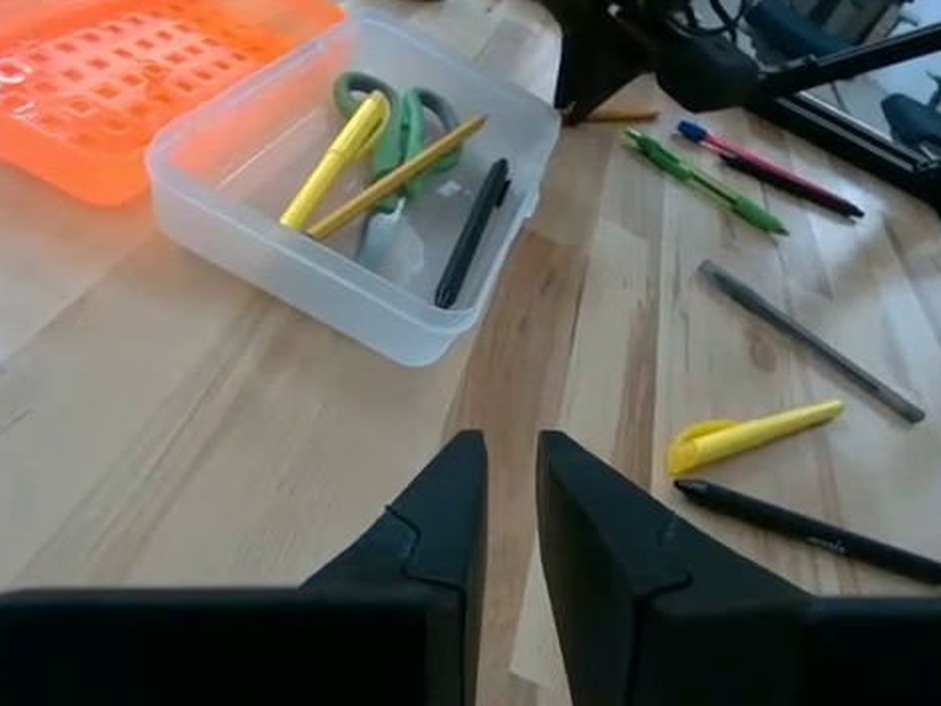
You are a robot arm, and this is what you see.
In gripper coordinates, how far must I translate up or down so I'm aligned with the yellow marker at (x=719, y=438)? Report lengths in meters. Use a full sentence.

In gripper coordinates, the vertical correction needed to align with the yellow marker at (x=719, y=438) is 0.075 meters down.

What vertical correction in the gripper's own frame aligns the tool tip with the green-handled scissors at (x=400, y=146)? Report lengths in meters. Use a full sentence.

The up/down offset of the green-handled scissors at (x=400, y=146) from the tool axis, in the gripper's own frame, is 0.043 meters up.

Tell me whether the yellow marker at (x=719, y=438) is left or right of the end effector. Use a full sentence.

Relative to my fingers, the yellow marker at (x=719, y=438) is on my right.

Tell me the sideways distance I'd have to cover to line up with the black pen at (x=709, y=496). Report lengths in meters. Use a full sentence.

Measured left/right from the fingertips, the black pen at (x=709, y=496) sits 0.091 meters to the right.

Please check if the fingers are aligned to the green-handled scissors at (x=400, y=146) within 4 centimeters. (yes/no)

No.

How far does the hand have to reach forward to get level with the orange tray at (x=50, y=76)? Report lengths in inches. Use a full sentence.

Looking down the gripper's axis, the fingertips are behind the orange tray at (x=50, y=76) by 8.3 inches.

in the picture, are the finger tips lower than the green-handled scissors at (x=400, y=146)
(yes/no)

Yes.

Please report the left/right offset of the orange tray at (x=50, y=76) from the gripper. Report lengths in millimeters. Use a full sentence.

To line the gripper up with the orange tray at (x=50, y=76), it needs to move 193 millimeters to the left.

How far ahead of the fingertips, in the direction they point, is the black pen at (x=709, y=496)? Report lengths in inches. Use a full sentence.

In the gripper's forward direction, the gap from the tips to the black pen at (x=709, y=496) measures 5.1 inches.

